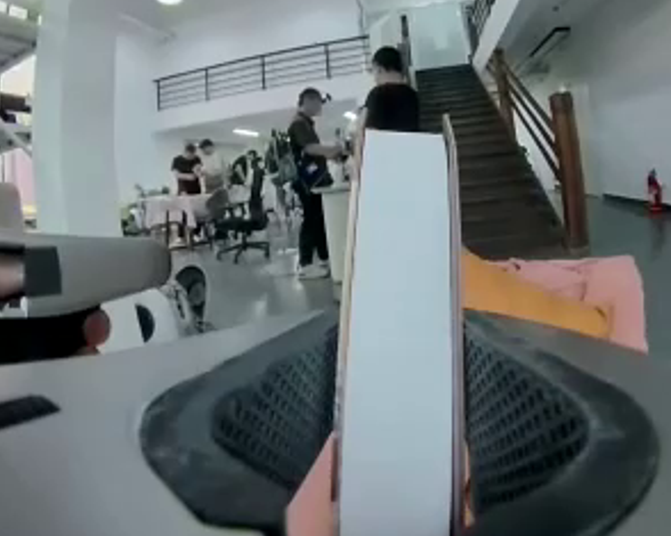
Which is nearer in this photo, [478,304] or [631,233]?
[478,304]

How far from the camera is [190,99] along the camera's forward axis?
23.255 feet

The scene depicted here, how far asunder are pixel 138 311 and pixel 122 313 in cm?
28.7

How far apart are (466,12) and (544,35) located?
11.091 ft

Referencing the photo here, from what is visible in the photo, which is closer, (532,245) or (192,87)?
(532,245)

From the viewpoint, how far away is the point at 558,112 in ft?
6.941

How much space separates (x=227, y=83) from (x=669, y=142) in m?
7.939

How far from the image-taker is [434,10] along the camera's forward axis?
5.870 metres

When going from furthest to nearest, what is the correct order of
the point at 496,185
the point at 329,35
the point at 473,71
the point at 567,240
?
the point at 329,35
the point at 473,71
the point at 496,185
the point at 567,240

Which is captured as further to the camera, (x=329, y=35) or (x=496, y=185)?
(x=329, y=35)

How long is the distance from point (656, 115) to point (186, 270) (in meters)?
4.305

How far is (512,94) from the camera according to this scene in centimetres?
361.8

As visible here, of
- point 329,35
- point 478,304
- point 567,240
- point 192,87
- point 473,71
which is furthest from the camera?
point 192,87

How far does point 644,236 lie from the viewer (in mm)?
2235

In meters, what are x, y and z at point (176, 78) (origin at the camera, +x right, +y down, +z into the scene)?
(-3.951, -4.135, 7.059)

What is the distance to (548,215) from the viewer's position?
269.9 cm

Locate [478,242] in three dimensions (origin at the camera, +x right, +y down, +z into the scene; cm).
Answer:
(119.5, -16.7, 277.6)

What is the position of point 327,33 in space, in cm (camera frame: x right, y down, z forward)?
(-34.5, -490.0, 614.8)

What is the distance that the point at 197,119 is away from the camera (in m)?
7.119

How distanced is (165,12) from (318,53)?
415.9 cm

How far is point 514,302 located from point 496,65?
4.576 metres

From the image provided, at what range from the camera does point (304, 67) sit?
6.377m

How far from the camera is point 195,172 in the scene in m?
4.853
